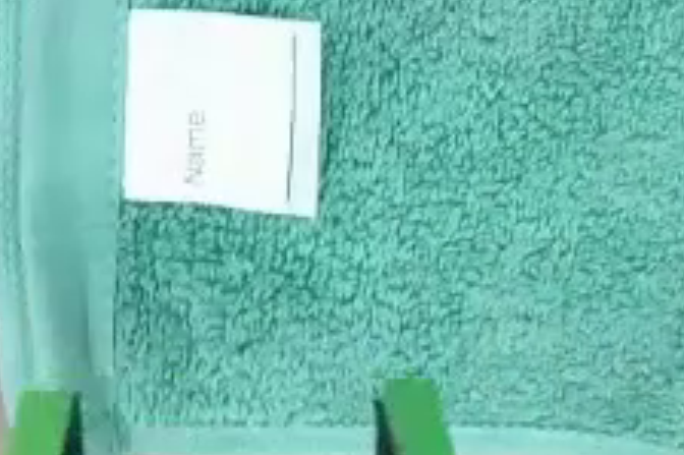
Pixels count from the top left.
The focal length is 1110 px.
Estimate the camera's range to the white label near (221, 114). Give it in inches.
about 7.1 inches
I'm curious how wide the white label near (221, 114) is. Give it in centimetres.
about 3.2 centimetres
